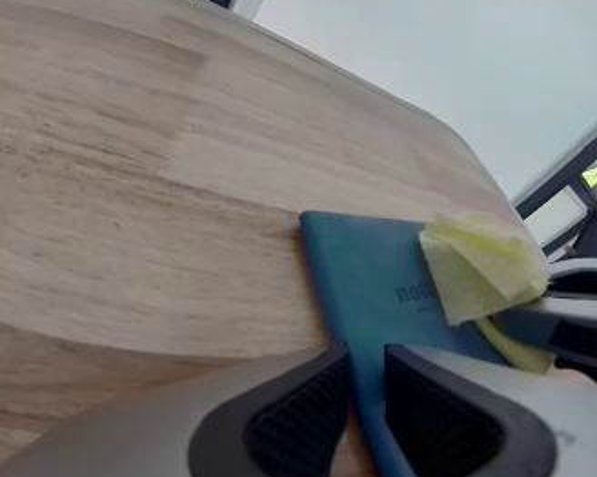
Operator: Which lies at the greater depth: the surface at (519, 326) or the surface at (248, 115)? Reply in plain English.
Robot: My answer is the surface at (248, 115).
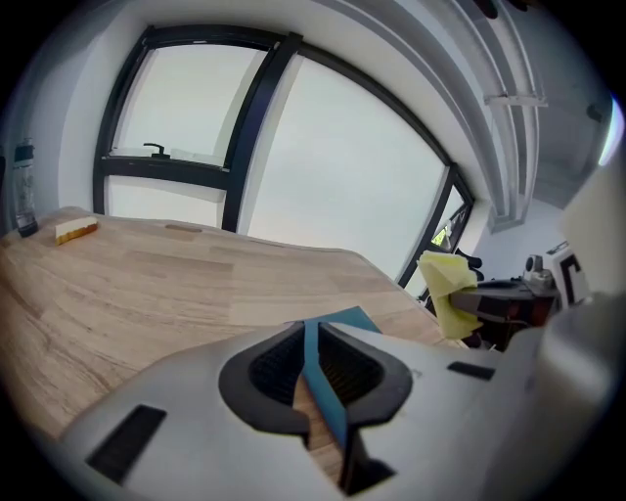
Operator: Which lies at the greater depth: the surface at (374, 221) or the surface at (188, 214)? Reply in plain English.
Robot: My answer is the surface at (374, 221).
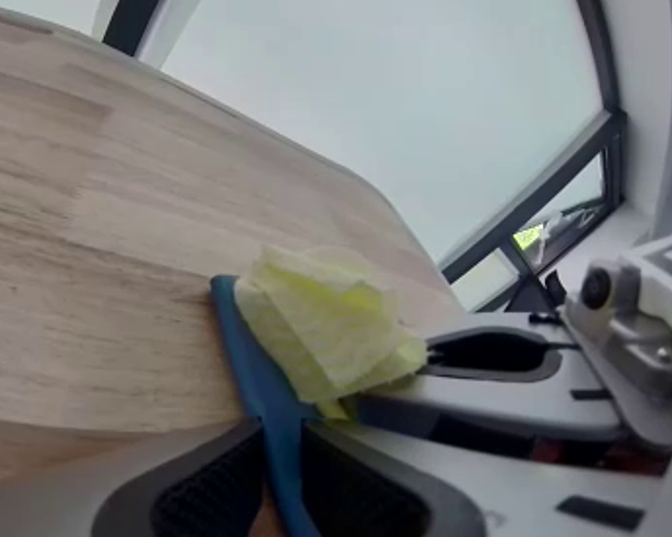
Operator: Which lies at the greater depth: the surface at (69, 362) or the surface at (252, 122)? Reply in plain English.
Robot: My answer is the surface at (252, 122).
